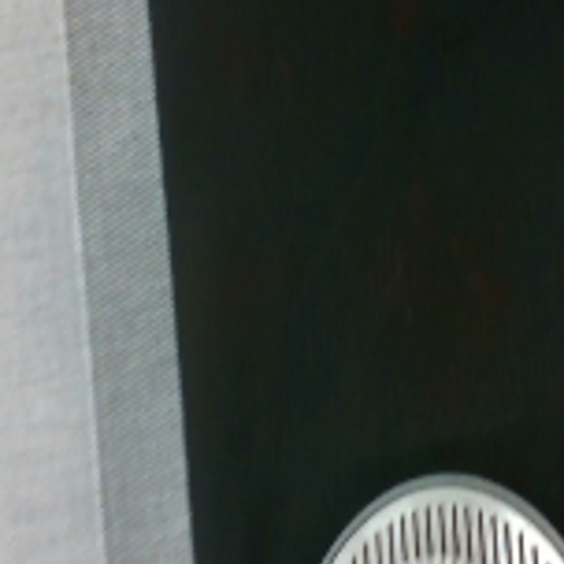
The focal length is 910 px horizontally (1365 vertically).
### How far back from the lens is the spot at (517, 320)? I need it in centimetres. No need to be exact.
approximately 43 centimetres

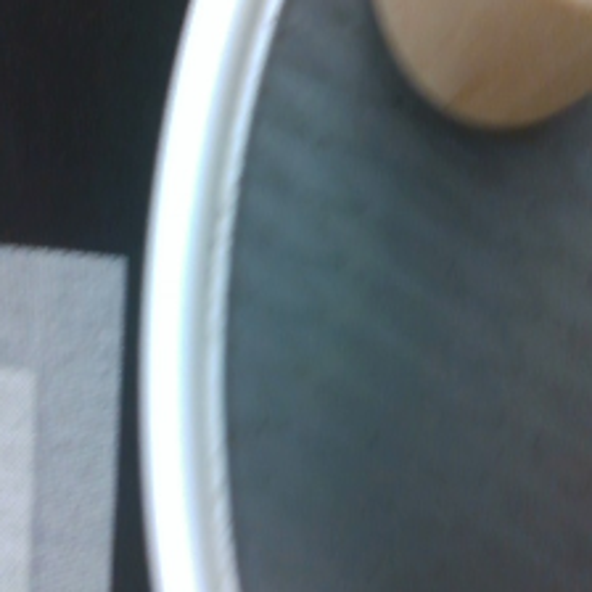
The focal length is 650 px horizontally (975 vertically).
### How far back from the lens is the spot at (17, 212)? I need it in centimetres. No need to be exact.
approximately 34 centimetres

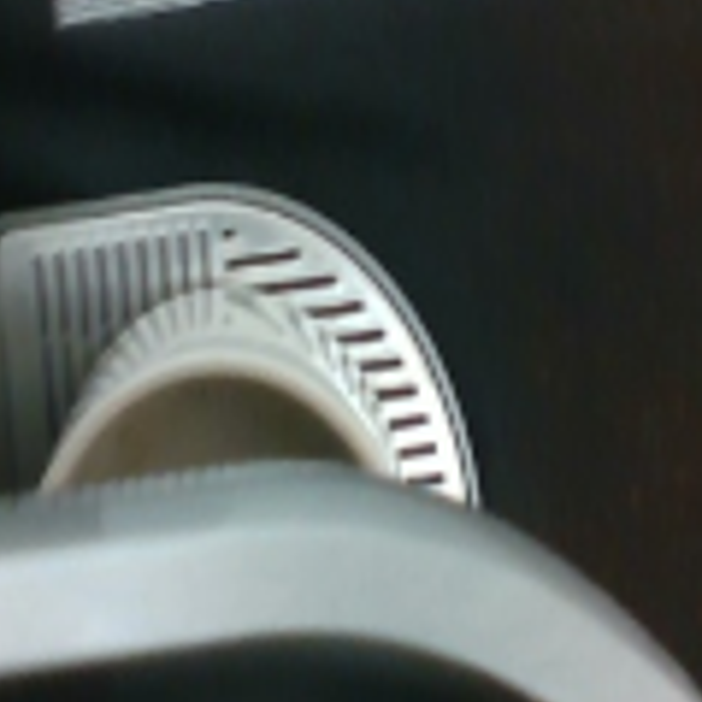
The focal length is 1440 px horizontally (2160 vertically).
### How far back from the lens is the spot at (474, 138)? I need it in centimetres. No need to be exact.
approximately 42 centimetres

